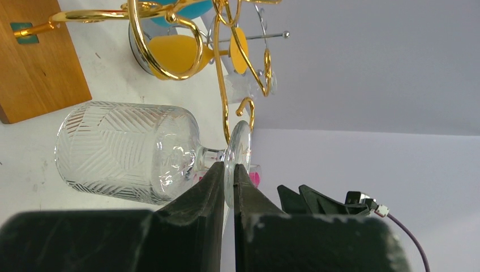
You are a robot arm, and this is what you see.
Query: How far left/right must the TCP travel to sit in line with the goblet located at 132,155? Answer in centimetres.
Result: 5.5 left
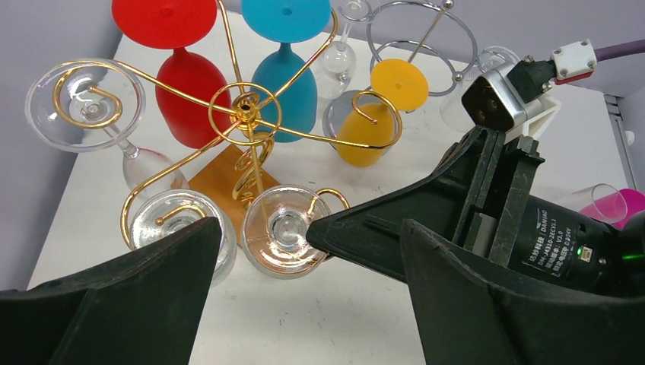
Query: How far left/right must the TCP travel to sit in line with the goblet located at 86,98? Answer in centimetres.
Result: 15.3 left
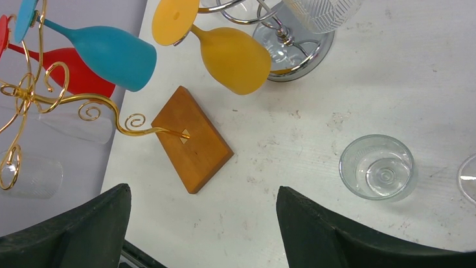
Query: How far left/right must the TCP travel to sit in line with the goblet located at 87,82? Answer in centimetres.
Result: 20.3 left
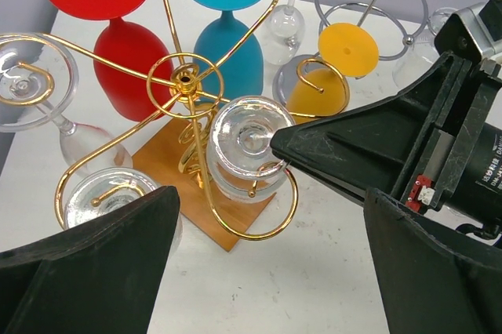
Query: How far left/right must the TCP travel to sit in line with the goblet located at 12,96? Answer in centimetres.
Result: 16.5 left
